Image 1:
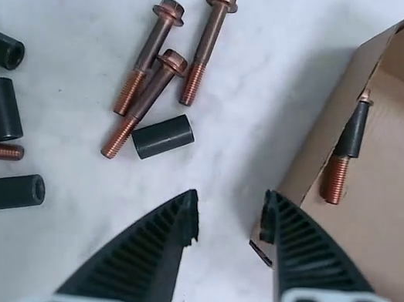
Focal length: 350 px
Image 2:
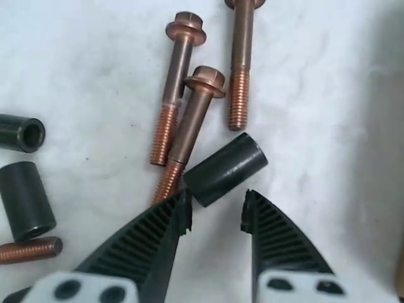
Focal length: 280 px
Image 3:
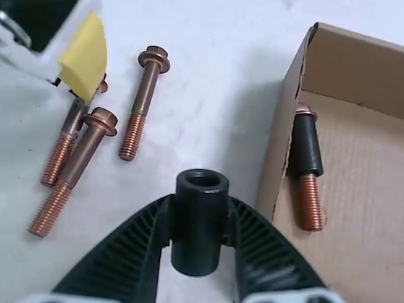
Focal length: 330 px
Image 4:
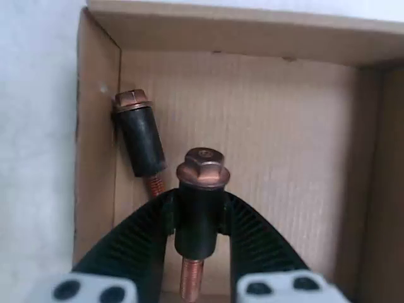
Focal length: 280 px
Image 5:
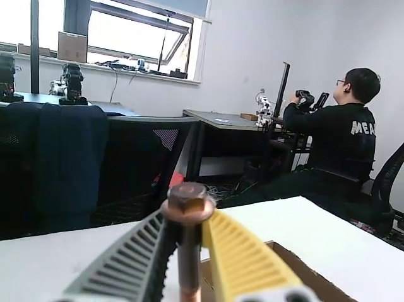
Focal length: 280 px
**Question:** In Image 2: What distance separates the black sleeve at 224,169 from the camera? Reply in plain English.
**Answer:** The camera is separated from the black sleeve at 224,169 by 13.7 cm.

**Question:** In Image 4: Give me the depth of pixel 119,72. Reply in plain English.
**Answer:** Looking through the camera, pixel 119,72 is about 15.8 cm away.

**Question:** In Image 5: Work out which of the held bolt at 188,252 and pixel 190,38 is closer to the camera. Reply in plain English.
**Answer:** Of the held bolt at 188,252 and pixel 190,38, the shallower in depth is the held bolt at 188,252.

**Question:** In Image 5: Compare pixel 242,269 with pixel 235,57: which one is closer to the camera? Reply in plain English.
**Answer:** Of pixel 242,269 and pixel 235,57, the one in front from the camera's view is pixel 242,269.

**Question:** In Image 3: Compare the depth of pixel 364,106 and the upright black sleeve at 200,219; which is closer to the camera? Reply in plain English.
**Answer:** Of pixel 364,106 and the upright black sleeve at 200,219, the shallower in depth is the upright black sleeve at 200,219.

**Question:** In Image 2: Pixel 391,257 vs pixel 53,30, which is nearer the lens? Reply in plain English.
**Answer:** Of pixel 391,257 and pixel 53,30, the one in front from the camera's view is pixel 391,257.

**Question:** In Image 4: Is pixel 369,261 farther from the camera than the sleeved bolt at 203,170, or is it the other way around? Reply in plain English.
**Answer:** Depth comparison of pixel 369,261 and the sleeved bolt at 203,170: the farther is pixel 369,261.

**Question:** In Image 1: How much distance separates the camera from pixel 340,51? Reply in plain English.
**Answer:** Relative to the camera, pixel 340,51 sits at a depth of 23.1 cm.

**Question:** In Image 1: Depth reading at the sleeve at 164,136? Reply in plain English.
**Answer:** The camera sees the sleeve at 164,136 at a depth of 21.0 cm.

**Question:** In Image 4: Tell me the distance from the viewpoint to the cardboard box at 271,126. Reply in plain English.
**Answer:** The cardboard box at 271,126 lies at roughly 16.7 cm from the camera.

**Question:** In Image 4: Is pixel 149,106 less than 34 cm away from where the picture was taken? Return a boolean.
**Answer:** true

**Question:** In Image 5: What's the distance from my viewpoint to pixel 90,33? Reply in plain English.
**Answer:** As far as I can tell, pixel 90,33 is 225.4 cm from the camera.

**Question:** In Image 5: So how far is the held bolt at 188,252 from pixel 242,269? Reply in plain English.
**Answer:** The distance of the held bolt at 188,252 from pixel 242,269 is about 4.0 cm.

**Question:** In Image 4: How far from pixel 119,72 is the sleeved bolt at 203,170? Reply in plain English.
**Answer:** Measured point to point, the sleeved bolt at 203,170 and pixel 119,72 are 8.2 cm apart.

